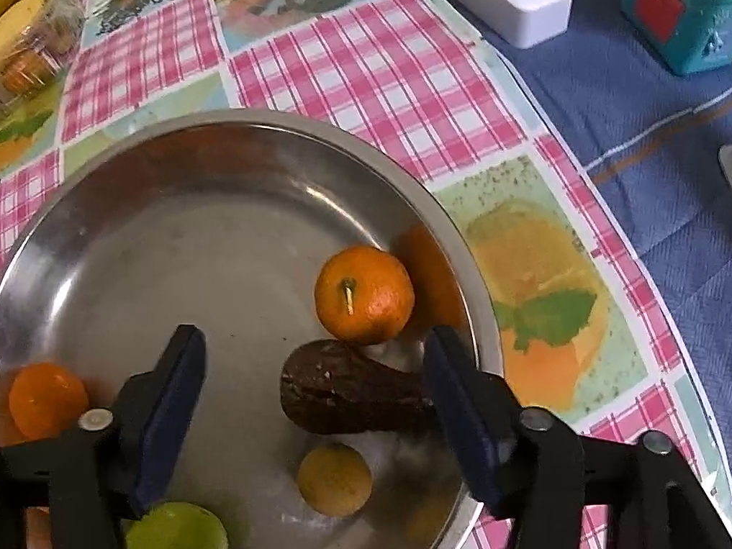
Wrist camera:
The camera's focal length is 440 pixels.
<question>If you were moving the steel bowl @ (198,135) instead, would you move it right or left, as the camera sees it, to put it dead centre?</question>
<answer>Right</answer>
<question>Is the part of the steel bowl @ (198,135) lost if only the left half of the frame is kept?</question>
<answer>No</answer>
